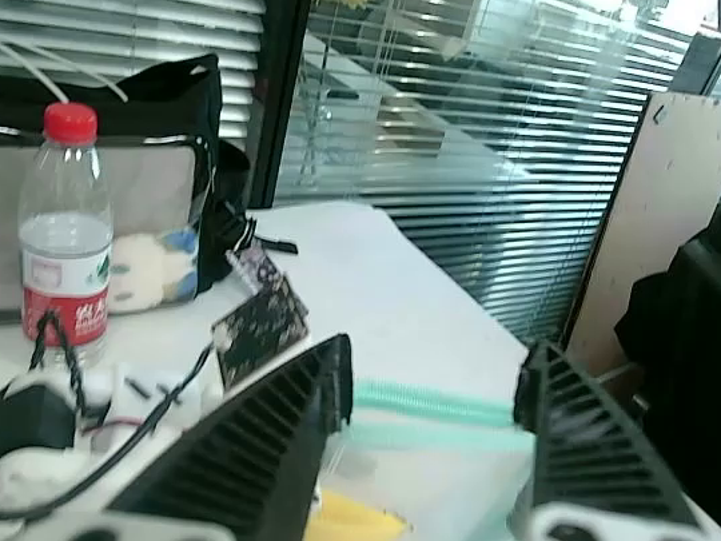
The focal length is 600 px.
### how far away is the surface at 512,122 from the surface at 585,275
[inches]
around 15.2 inches

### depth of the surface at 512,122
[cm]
around 103.9 centimeters

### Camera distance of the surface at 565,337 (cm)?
around 129.1 centimeters

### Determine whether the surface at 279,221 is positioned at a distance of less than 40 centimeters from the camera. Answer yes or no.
no

